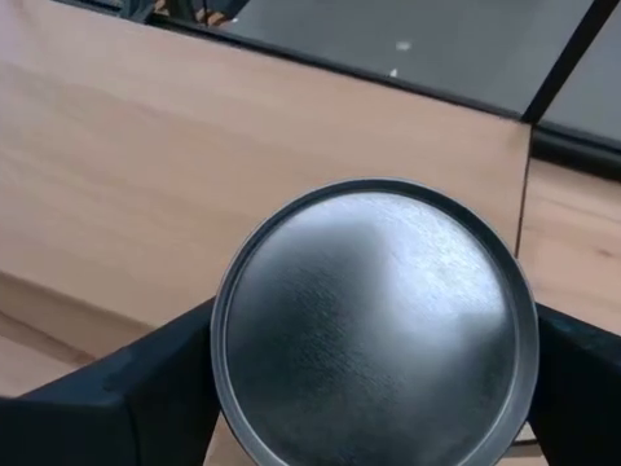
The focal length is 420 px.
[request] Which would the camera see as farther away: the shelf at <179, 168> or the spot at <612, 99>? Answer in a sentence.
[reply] The spot at <612, 99> is further away.
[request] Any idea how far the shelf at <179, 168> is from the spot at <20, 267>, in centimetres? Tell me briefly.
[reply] Roughly 9.4 centimeters.
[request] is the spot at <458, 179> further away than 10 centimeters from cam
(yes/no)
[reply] Yes
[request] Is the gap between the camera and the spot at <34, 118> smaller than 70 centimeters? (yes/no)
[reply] Yes
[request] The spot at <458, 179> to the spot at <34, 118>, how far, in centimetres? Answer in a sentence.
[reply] The distance is about 26.4 centimeters.
